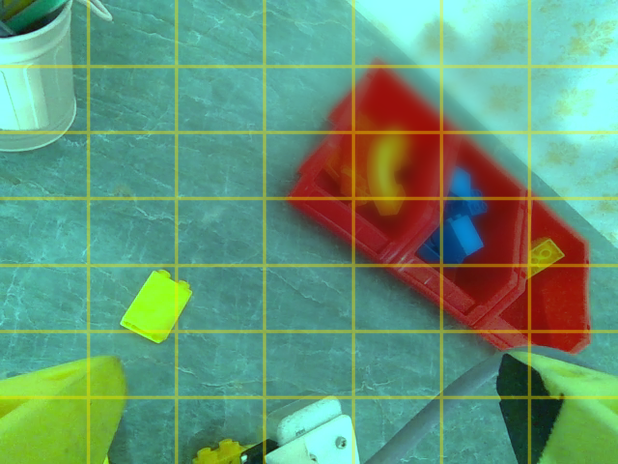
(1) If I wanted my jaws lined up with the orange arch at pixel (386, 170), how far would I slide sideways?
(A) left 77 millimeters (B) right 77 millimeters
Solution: (B)
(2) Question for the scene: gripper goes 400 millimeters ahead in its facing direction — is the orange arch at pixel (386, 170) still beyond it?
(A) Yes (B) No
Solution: (B)
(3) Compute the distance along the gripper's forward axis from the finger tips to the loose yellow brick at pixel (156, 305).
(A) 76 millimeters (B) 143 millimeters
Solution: (B)
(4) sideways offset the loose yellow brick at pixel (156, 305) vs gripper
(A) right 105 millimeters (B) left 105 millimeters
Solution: (B)
